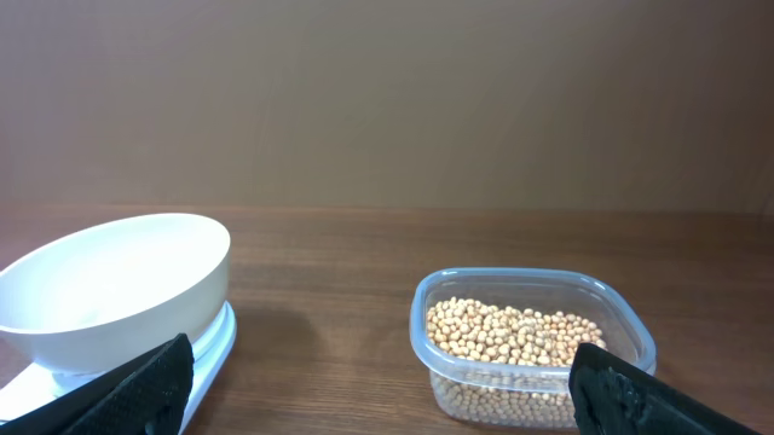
With the camera held level facing south, which way from centre lies the scale at <39, 386>, east or west?
Answer: east
If we cropped this photo down to only its left half, would the part of the deep round white bowl at <122, 285> still be in it?
Answer: yes
